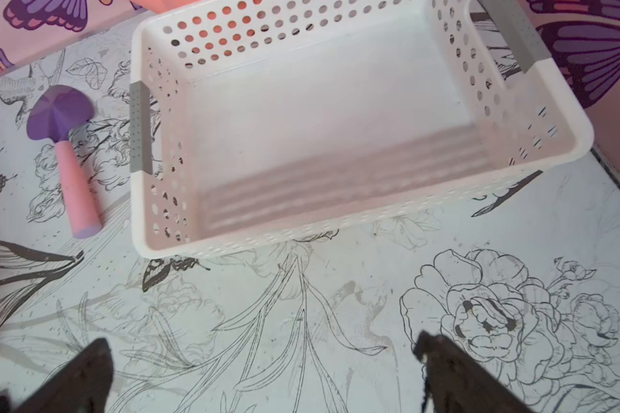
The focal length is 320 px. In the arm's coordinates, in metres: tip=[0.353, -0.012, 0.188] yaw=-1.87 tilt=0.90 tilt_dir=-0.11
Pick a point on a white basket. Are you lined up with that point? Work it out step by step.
White basket: pixel (324, 114)
Where the gripper would land if lowered vertically: (320, 337)
Offset right in the image ~ 0.015 m
Offset up in the image ~ 0.185 m
Image right, in the arm's axes = (cos(yaw), sin(yaw)) = (cos(-1.87), sin(-1.87)) = (-0.295, -0.956)
Image up, in the arm's axes = (-sin(yaw), cos(yaw)) = (0.956, -0.295)
Move = offset right * image right + offset up * image up = 0.015 * (-0.295, -0.956) + 0.185 * (0.956, -0.295) = (0.172, -0.069) m
Goal = tip + move = (0.353, -0.012) + (0.172, -0.069) = (0.525, -0.081) m
Distance to move = sqrt(0.172**2 + (-0.069)**2) = 0.185 m
Lined up (within 0.02 m)? 0.185 >= 0.02, so no
